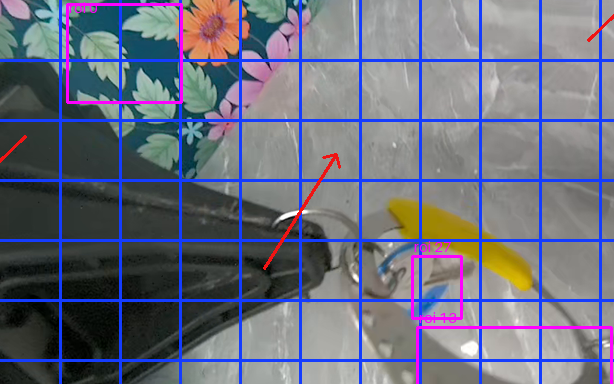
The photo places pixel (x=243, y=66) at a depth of 811 millimeters.
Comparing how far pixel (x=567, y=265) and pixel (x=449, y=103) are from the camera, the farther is pixel (x=449, y=103).
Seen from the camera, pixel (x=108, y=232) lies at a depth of 131 millimeters.
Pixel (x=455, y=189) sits 412 millimeters from the camera.
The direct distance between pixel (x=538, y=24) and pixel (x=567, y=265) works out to 237 millimeters.
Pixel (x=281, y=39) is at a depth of 825 millimeters.
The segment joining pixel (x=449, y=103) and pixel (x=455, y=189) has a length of 96 millimeters.
